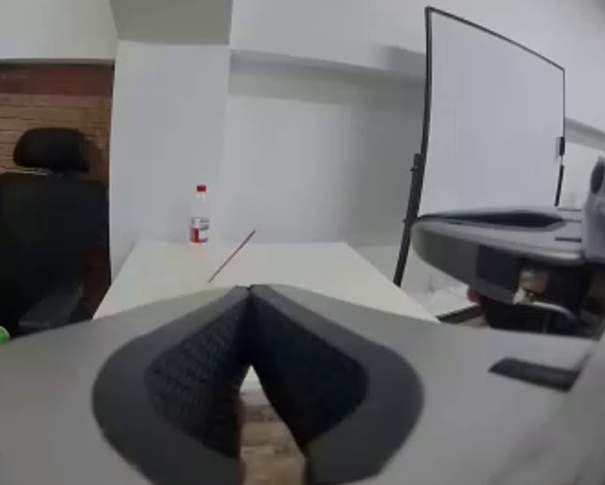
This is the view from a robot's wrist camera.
Tell me the distance from the viewpoint to the black office chair. Reply in plain English.
Approximately 74.4 centimeters.
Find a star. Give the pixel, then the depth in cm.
This image doesn't seem to have a star in it.
Point to the small bottle.
(x=197, y=217)
